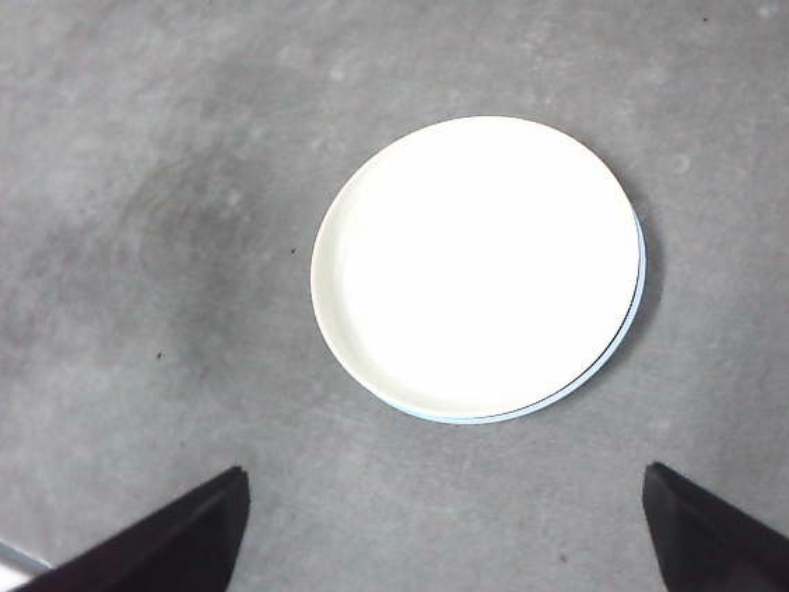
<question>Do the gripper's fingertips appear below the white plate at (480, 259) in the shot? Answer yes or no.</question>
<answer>yes</answer>
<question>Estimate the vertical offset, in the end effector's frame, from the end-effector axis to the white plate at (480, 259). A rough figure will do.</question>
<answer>3 centimetres down</answer>
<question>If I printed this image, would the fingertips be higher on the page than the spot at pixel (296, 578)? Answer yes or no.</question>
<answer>yes</answer>
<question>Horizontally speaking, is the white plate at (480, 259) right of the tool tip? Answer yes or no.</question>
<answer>yes</answer>
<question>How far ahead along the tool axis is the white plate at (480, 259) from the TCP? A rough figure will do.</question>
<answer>30 centimetres</answer>
